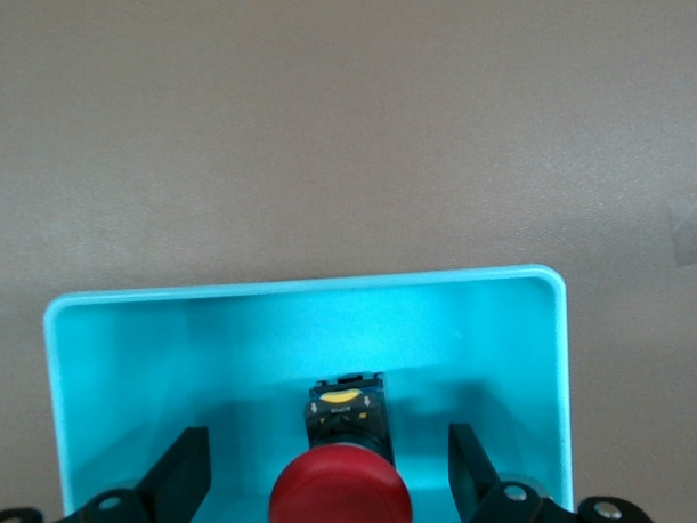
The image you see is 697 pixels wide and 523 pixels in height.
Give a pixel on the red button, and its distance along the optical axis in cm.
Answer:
(341, 511), 11.2 cm

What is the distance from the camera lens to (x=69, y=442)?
12.4 centimetres

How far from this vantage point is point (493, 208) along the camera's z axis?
183 millimetres

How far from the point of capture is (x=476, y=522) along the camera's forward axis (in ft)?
0.294

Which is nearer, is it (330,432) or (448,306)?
(330,432)

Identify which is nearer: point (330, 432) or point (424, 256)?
point (330, 432)

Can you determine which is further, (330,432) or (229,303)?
(229,303)

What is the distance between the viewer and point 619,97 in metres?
0.179

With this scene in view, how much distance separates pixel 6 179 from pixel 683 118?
0.943ft

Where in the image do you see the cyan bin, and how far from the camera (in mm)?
(298, 335), 190 mm

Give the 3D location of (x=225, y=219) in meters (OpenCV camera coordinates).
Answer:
(-0.052, -0.018, 0.190)

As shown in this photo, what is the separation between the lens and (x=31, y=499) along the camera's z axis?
0.200 m

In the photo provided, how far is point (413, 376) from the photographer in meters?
0.187

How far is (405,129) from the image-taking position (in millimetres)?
184

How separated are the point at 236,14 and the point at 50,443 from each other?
205 mm

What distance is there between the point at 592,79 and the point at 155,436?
0.223m

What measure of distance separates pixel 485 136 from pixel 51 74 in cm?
18.6

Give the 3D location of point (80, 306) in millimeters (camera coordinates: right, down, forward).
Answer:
(-78, 13, 129)

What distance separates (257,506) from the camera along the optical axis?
0.187 metres
